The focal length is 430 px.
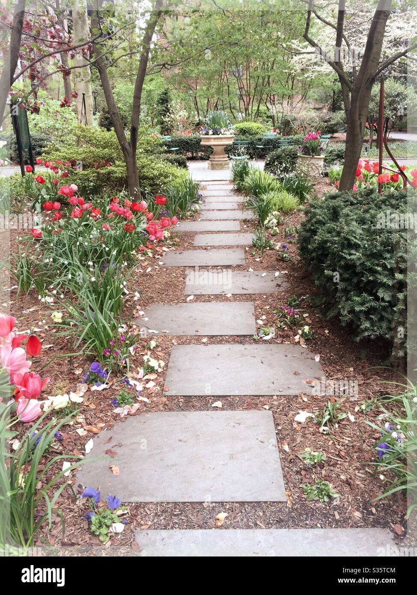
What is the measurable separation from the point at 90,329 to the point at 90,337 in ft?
0.24

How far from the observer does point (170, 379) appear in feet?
8.38

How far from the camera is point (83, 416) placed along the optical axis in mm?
2213

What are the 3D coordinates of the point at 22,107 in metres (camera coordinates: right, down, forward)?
(-1.48, -1.52, 3.45)

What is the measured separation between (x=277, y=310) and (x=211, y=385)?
42.9 inches

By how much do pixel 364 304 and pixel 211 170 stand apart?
360 inches

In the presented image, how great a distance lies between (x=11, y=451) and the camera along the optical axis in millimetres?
1976

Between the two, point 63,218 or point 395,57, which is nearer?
point 395,57

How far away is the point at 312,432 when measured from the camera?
2.11 m

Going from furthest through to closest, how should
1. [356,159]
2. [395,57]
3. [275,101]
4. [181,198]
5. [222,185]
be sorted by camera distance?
[275,101] > [222,185] > [181,198] > [356,159] > [395,57]

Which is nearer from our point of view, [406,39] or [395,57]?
[395,57]

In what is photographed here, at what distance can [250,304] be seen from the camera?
139 inches

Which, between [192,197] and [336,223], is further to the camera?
[192,197]

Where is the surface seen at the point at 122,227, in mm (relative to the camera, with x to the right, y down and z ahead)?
(-770, -632, 3883)

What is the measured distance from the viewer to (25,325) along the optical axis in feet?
9.75

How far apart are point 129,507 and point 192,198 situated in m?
5.33

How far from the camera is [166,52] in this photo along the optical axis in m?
5.05

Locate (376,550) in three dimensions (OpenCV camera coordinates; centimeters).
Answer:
(59, 88, 151)

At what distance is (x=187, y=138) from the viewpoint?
1331 cm

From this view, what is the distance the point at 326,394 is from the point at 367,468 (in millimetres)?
552

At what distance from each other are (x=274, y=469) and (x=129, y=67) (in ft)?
18.0

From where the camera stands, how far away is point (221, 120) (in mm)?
11055

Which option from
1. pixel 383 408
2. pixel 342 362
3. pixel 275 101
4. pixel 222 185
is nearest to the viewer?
pixel 383 408
